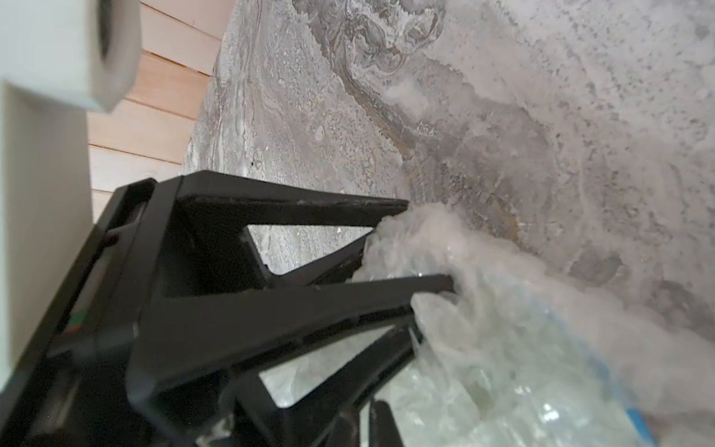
> Tell which is farther away: pixel (261, 118) or pixel (654, 39).
pixel (261, 118)
> Compute the depth of pixel (287, 88) in camera coordinates.
approx. 0.321 m
> Now determine: pixel (244, 204) or pixel (37, 374), which is farther from the camera?
pixel (244, 204)
> Check whether the distance from the camera to pixel (192, 34) is below 0.79 m. Return a boolean.
true
